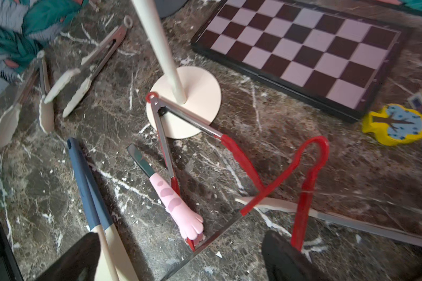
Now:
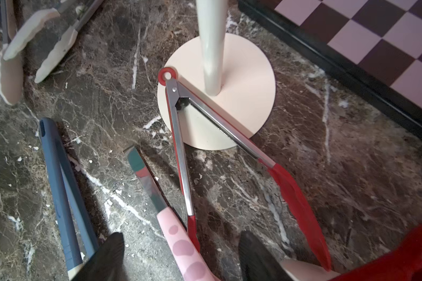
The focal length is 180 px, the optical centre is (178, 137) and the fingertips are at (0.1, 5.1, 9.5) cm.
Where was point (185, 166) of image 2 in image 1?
[168, 150]
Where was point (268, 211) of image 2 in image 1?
[227, 170]
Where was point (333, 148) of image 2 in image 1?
[262, 122]
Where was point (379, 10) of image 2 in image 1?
[267, 39]
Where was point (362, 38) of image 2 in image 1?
[261, 55]
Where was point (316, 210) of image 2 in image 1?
[258, 163]
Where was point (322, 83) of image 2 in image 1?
[249, 85]
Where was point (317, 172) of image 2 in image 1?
[255, 139]
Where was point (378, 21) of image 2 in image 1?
[268, 45]
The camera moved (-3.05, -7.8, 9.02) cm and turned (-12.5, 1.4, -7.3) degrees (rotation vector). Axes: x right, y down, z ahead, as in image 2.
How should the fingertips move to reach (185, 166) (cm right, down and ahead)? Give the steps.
Same point in image 1: (168, 150)
Lens distortion: small
Corrected for the turn = (168, 150) rotated by (12.5, -1.4, 7.3) degrees = (164, 109)
Shift in y = 109 - 166 = -57 px
Pixels from centre = 109 - 137 = -28 px
Depth = (focal length · move down - pixels from centre · move ahead) / shift = (180 · (-7.8) - (-28) · 9.02) / (-57) = (-1404 - (-252.56)) / (-57) = -1151.44 / (-57) = 20.2 cm
Right of the camera ≈ 0.8 cm
Down from the camera ≈ 3.0 cm
Offset = (right, down, depth) - fingertips = (0.8, 3.0, 20.2) - (0.1, 5.1, 9.5) = (0.7, -2.1, 10.7) cm
If I closed now, would that point be between the fingertips? no
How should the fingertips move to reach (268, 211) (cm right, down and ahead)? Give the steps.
Same point in image 1: (227, 170)
Lens distortion: small
Corrected for the turn = (227, 170) rotated by (12.5, -1.4, 7.3) degrees = (219, 136)
Shift in y = 136 - 211 = -75 px
Pixels from centre = 136 - 137 = -1 px
Depth = (focal length · move down - pixels from centre · move ahead) / shift = (180 · (-7.8) - (-1) · 9.02) / (-75) = (-1404 - (-9.02)) / (-75) = -1394.98 / (-75) = 18.6 cm
Right of the camera ≈ 9.5 cm
Down from the camera ≈ 7.1 cm
Offset = (right, down, depth) - fingertips = (9.5, 7.1, 18.6) - (0.1, 5.1, 9.5) = (9.4, 2.0, 9.1) cm
If I closed now, would that point be between the fingertips? no
